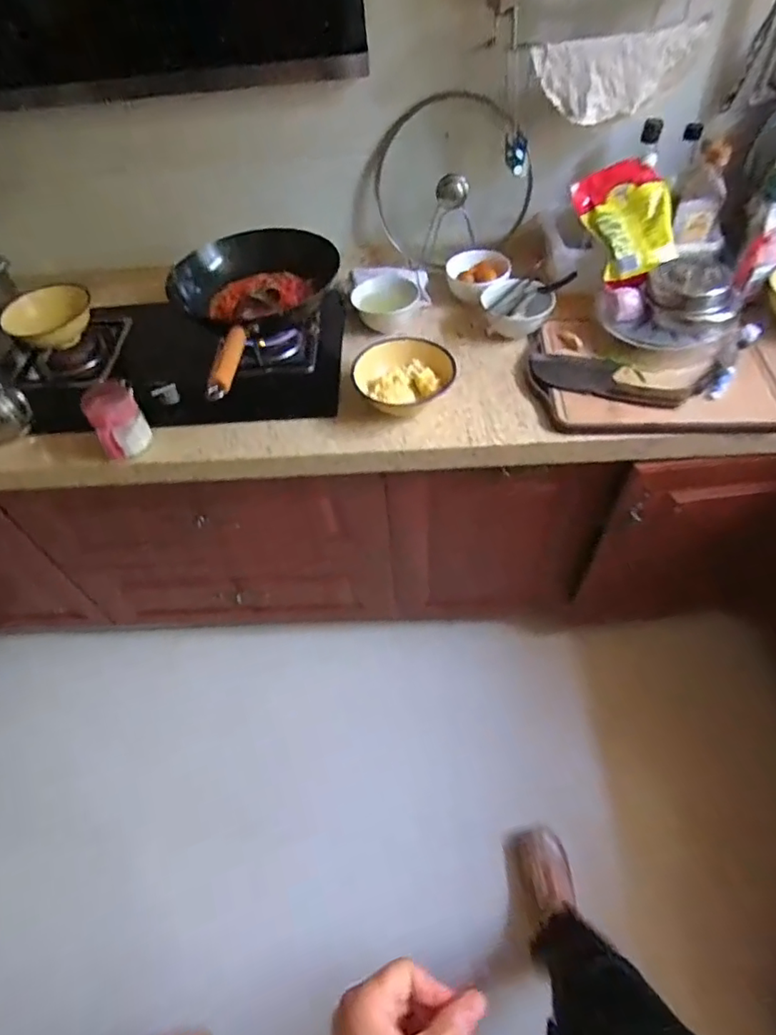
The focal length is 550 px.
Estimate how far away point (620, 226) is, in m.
0.974
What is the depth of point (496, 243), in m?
1.037
